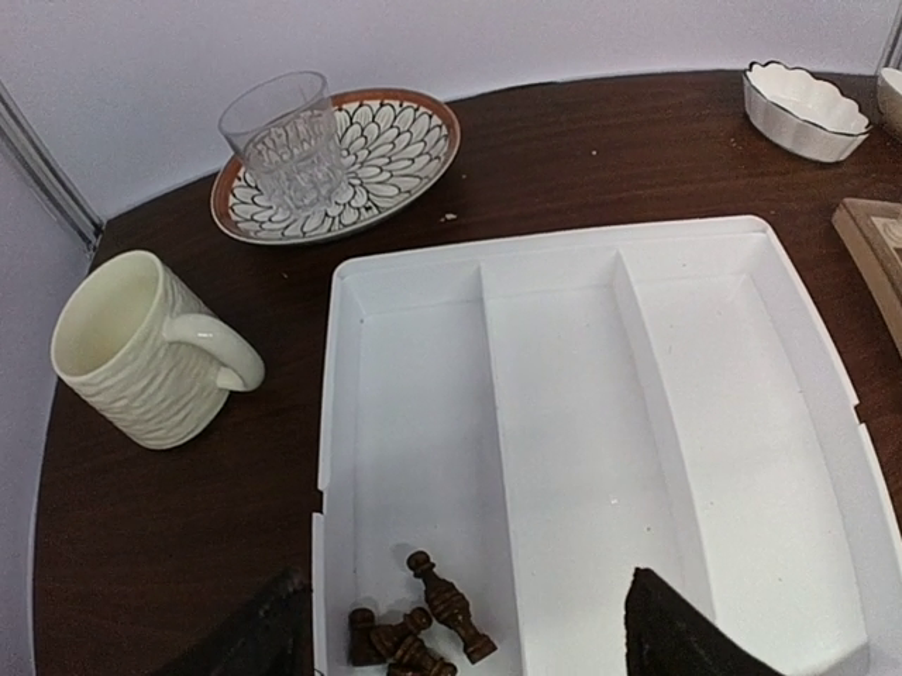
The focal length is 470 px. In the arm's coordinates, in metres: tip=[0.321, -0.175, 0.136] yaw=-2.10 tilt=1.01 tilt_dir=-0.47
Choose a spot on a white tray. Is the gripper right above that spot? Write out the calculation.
White tray: at (561, 411)
Going straight down, the gripper lands at: (494, 614)
Gap right in the picture ≈ 0.037 m
Gap up in the picture ≈ 0.101 m
Picture right, in the arm's axes = (cos(yaw), sin(yaw)) = (cos(-2.10), sin(-2.10)) = (-0.505, -0.863)
Picture up, in the arm's axes = (-sin(yaw), cos(yaw)) = (0.863, -0.505)
Move = gap right · picture right + gap up · picture up = 0.037 · (-0.505, -0.863) + 0.101 · (0.863, -0.505) = (0.068, -0.083) m
Target = tip + move = (0.321, -0.175) + (0.068, -0.083) = (0.389, -0.258) m
Distance to move = √(0.068² + (-0.083)²) = 0.107 m
Lined up (within 0.02 m)? 0.107 ≥ 0.02, so no
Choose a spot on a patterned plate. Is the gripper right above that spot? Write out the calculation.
Patterned plate: at (399, 134)
Going straight down, the gripper lands at: (494, 614)
Gap right in the picture ≈ -0.071 m
Gap up in the picture ≈ 0.361 m
Picture right, in the arm's axes = (cos(yaw), sin(yaw)) = (cos(-2.10), sin(-2.10)) = (-0.505, -0.863)
Picture up, in the arm's axes = (-sin(yaw), cos(yaw)) = (0.863, -0.505)
Move = gap right · picture right + gap up · picture up = -0.071 · (-0.505, -0.863) + 0.361 · (0.863, -0.505) = (0.347, -0.121) m
Target = tip + move = (0.321, -0.175) + (0.347, -0.121) = (0.668, -0.296) m
Distance to move = √(0.347² + (-0.121)²) = 0.367 m
Lined up (within 0.02 m)? 0.367 ≥ 0.02, so no
